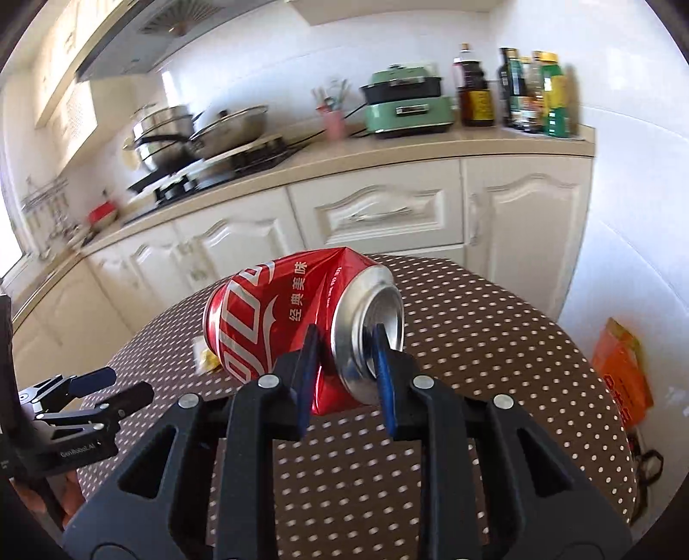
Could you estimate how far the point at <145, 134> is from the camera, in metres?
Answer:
Looks like 0.733 metres.
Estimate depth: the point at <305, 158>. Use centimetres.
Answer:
64.3 centimetres from the camera.
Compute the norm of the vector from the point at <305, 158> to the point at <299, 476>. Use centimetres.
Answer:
Close to 66.2 centimetres.
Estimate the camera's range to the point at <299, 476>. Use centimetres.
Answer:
It's about 13.1 centimetres away.
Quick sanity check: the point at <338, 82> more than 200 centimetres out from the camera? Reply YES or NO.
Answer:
NO
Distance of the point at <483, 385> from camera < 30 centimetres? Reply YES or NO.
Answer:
YES
